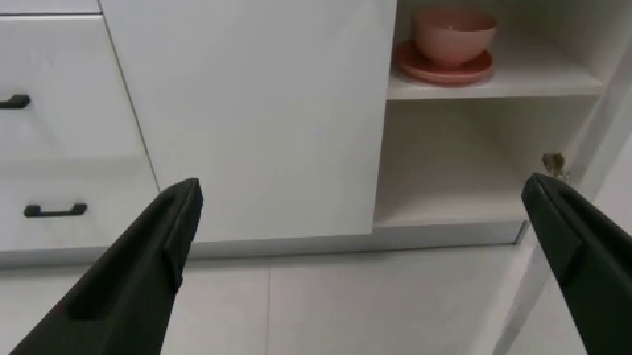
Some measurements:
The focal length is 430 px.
1. Is a finger opening of 0.3 m too small for the pink bowl seen at (466, 38)?
no
2. right or left: to end up in the horizontal centre of the frame, which way does the pink plate seen at (461, 77) move?
left
